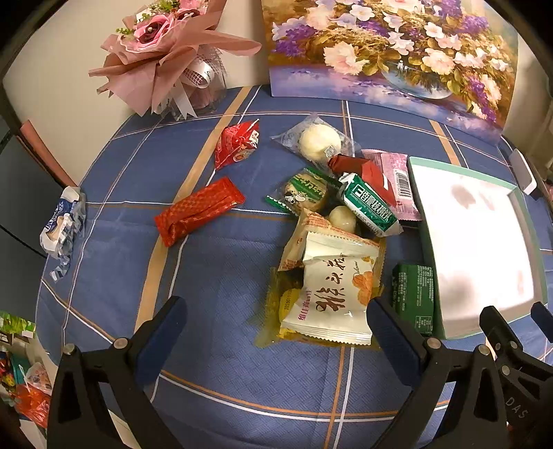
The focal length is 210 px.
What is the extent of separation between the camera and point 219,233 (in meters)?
0.253

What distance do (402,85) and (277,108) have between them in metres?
0.267

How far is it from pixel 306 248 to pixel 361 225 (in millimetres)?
68

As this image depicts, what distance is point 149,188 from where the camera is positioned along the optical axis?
315mm

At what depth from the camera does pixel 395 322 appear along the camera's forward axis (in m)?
0.075

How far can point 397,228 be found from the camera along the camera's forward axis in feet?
0.573

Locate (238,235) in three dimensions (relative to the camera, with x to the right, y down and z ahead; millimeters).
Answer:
(-43, -1, 249)

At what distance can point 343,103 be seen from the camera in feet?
1.158

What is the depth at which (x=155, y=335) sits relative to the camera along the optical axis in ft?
0.228

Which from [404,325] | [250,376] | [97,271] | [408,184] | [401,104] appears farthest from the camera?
[401,104]

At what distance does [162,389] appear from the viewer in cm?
16.5

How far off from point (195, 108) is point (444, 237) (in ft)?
1.678

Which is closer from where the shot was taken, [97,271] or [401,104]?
[97,271]

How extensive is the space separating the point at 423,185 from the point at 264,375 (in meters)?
0.314

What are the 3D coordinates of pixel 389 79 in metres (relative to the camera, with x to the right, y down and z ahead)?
(0.226, -0.311, 0.286)

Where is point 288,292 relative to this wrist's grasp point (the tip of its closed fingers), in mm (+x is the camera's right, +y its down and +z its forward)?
(12, 16, 55)

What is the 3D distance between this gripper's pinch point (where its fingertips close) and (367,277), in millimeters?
83

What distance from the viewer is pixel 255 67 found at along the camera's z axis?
38.4 centimetres

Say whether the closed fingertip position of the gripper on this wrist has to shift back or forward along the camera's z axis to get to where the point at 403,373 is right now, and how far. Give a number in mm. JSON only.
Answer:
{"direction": "back", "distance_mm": 70}

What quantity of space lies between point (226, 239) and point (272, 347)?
134mm

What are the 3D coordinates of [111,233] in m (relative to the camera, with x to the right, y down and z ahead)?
(-0.286, -0.006, 0.287)

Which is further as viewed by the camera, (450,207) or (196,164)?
(196,164)

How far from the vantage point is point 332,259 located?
0.567 ft

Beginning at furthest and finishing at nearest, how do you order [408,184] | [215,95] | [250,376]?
[215,95], [408,184], [250,376]

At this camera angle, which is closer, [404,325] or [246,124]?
[404,325]

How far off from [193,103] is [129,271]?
0.351 meters

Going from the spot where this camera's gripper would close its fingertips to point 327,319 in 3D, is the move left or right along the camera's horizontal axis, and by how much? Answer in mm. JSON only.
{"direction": "right", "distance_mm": 38}
